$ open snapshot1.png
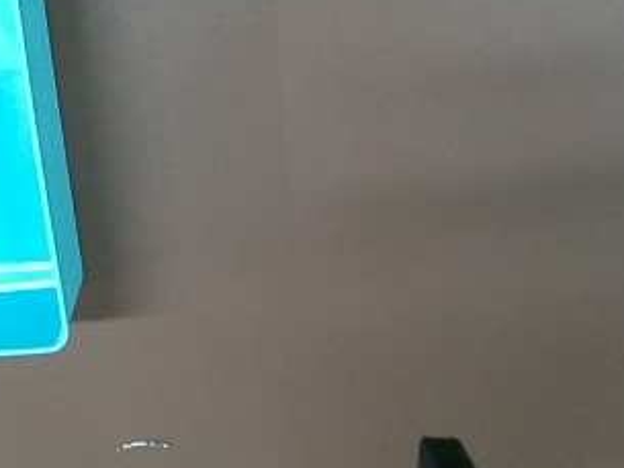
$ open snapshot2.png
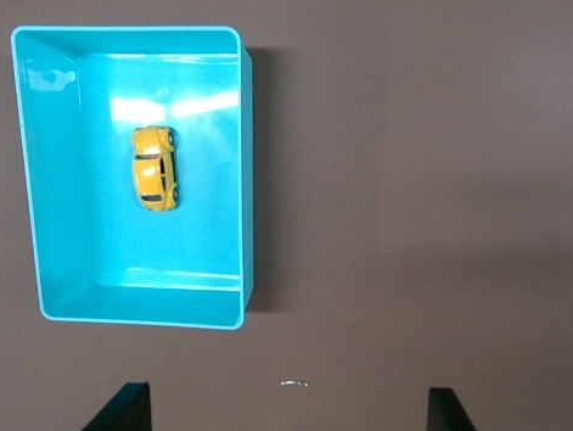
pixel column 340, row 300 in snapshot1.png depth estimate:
63.1cm
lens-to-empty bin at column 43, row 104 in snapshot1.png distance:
51.8cm
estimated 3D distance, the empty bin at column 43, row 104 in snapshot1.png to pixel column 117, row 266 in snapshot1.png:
14.7cm
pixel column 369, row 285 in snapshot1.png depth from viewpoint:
62.9cm
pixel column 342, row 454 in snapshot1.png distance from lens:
66.7cm
